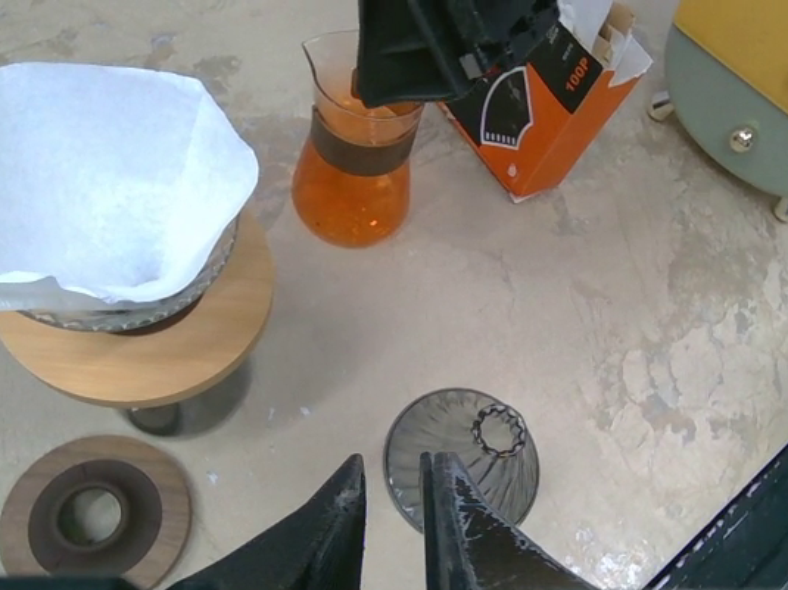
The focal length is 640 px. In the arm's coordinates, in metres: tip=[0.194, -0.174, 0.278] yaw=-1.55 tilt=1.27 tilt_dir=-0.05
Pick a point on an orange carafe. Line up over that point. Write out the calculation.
Orange carafe: at (349, 183)
Going straight down, the gripper lands at: (333, 577)
Offset right in the picture ≈ -0.010 m, ignoring height (the point only appears right of the landing spot because of the viewpoint)
Offset up in the picture ≈ 0.240 m
Picture right, in the arm's axes = (cos(yaw), sin(yaw)) = (cos(-1.55), sin(-1.55)) = (0.021, -1.000)
Picture up, in the arm's axes = (-sin(yaw), cos(yaw)) = (1.000, 0.021)
Move = offset right × picture right + offset up × picture up = -0.010 × (0.021, -1.000) + 0.240 × (1.000, 0.021) = (0.240, 0.015) m
Target = tip + move = (0.194, -0.174) + (0.240, 0.015) = (0.434, -0.159) m
Distance to move = √(0.240² + 0.015²) = 0.240 m
Lined up before moving (within 0.02 m)? 0.240 ≥ 0.02, so no
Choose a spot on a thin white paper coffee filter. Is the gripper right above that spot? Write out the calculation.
Thin white paper coffee filter: at (80, 184)
Going straight down, the gripper lands at: (333, 577)
Offset right in the picture ≈ -0.118 m
Offset up in the picture ≈ 0.123 m
Picture right, in the arm's axes = (cos(yaw), sin(yaw)) = (cos(-1.55), sin(-1.55)) = (0.021, -1.000)
Picture up, in the arm's axes = (-sin(yaw), cos(yaw)) = (1.000, 0.021)
Move = offset right × picture right + offset up × picture up = -0.118 × (0.021, -1.000) + 0.123 × (1.000, 0.021) = (0.121, 0.121) m
Target = tip + move = (0.194, -0.174) + (0.121, 0.121) = (0.315, -0.053) m
Distance to move = √(0.121² + 0.121²) = 0.171 m
Lined up (within 0.02 m)? 0.171 ≥ 0.02, so no
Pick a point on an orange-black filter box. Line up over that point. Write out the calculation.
Orange-black filter box: at (532, 114)
Going straight down, the gripper lands at: (333, 577)
Offset right in the picture ≈ 0.121 m
Offset up in the picture ≈ 0.326 m
Picture right, in the arm's axes = (cos(yaw), sin(yaw)) = (cos(-1.55), sin(-1.55)) = (0.021, -1.000)
Picture up, in the arm's axes = (-sin(yaw), cos(yaw)) = (1.000, 0.021)
Move = offset right × picture right + offset up × picture up = 0.121 × (0.021, -1.000) + 0.326 × (1.000, 0.021) = (0.329, -0.114) m
Target = tip + move = (0.194, -0.174) + (0.329, -0.114) = (0.523, -0.288) m
Distance to move = √(0.329² + (-0.114)²) = 0.348 m
Lined up before moving (within 0.02 m)? 0.348 ≥ 0.02, so no
